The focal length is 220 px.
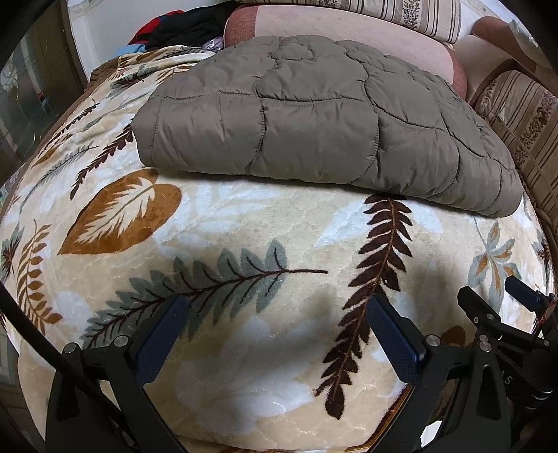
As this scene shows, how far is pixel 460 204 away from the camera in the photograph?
0.606 ft

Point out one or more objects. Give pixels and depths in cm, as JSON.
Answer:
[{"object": "leaf-patterned blanket", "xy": [243, 237], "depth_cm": 18.1}, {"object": "grey-brown quilted puffer garment", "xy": [314, 122], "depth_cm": 14.8}]

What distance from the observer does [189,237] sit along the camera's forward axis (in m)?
0.179

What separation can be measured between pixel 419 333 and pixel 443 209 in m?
0.220

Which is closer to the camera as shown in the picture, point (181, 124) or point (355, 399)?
point (355, 399)

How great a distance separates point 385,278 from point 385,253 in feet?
0.081

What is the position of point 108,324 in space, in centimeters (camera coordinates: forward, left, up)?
(13.1, 14.7, -8.0)

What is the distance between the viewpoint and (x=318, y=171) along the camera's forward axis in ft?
0.588

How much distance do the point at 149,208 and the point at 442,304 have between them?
0.305m

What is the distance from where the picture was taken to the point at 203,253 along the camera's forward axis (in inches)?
6.76

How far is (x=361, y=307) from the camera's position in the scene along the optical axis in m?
0.151

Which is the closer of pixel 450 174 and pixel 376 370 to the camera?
pixel 376 370

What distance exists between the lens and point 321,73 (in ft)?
0.495

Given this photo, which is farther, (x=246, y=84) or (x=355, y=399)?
(x=246, y=84)

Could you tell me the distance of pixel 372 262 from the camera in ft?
0.562

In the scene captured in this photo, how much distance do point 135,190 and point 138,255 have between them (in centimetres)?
8.7

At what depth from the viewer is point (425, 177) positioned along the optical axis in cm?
16.4

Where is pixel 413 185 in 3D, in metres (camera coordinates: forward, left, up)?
(0.175, -0.132, 0.047)
